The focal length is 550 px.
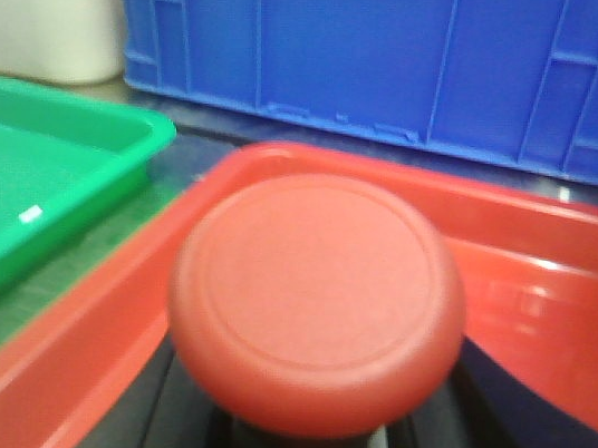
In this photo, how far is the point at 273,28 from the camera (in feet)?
1.333

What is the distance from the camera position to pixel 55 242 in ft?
0.954

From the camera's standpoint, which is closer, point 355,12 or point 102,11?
point 355,12

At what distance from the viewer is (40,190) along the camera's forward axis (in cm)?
35.0

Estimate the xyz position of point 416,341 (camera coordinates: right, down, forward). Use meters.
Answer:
(0.015, 0.015, 0.069)

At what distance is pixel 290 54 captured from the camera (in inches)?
16.21

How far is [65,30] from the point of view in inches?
18.06

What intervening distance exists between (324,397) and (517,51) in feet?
1.108

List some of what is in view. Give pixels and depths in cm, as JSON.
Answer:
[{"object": "crates", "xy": [396, 48], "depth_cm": 37.7}]

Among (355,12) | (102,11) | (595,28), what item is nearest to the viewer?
(595,28)

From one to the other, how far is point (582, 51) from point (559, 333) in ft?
0.574

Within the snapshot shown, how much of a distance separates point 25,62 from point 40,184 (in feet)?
0.623

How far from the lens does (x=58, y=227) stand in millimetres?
288

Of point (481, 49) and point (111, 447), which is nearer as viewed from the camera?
point (111, 447)

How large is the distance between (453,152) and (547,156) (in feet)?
0.200

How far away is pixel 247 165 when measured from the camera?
1.044 ft

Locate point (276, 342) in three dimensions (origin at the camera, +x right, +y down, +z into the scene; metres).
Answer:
(-0.003, 0.015, 0.069)

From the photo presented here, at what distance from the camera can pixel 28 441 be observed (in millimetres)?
192
